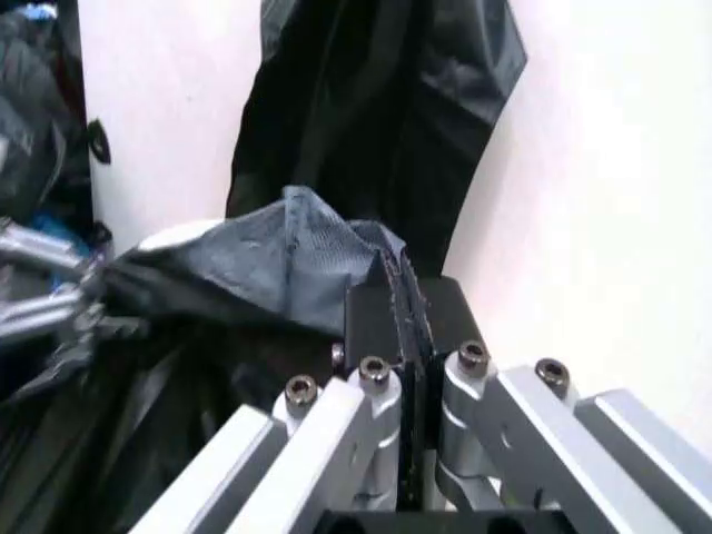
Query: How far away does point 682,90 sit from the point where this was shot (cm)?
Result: roughly 25.0 cm
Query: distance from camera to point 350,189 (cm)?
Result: roughly 37.6 cm
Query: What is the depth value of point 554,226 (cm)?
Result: roughly 31.3 cm
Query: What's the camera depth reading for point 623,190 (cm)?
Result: roughly 28.2 cm
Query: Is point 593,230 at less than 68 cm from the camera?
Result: yes
